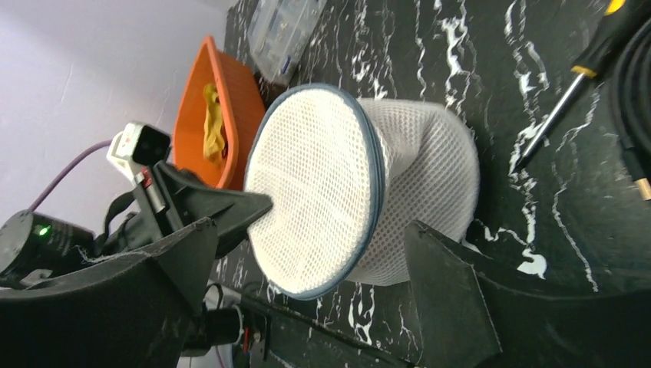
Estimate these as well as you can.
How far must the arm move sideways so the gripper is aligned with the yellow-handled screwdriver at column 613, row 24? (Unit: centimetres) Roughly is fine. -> right by 18 centimetres
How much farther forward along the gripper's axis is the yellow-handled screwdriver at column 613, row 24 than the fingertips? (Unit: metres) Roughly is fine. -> 0.12 metres
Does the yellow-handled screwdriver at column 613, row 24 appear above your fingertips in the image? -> yes
